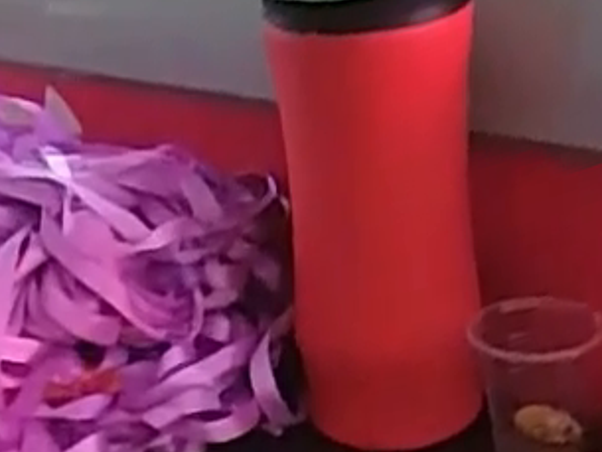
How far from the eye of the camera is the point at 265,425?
51.0 cm

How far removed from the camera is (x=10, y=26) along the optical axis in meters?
0.73

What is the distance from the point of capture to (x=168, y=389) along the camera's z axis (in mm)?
491

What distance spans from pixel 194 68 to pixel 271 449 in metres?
0.25

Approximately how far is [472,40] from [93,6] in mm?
285

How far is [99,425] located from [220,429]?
0.158ft

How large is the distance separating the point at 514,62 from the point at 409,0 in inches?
2.65

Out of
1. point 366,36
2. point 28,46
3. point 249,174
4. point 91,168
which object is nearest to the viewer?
point 366,36

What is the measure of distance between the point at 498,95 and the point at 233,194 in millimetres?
152

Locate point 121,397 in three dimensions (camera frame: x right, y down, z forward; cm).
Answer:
(-7.2, 6.9, 50.0)

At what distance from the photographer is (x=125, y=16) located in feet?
2.23

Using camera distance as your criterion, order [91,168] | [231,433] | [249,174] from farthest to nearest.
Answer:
[249,174] > [91,168] > [231,433]

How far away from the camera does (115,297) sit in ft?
1.64

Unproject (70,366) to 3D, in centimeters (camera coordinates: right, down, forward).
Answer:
(-9.5, 5.8, 51.0)

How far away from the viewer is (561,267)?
49.3 cm

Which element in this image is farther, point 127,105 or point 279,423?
point 127,105

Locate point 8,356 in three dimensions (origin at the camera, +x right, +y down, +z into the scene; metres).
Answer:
(-0.113, 0.050, 0.478)

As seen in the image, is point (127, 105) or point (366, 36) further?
point (127, 105)

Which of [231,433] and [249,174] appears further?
[249,174]

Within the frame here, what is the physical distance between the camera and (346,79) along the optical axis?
17.75 inches

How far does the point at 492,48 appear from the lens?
0.48 m

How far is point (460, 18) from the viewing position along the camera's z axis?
45.2 centimetres

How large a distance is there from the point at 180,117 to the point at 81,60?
0.12 m
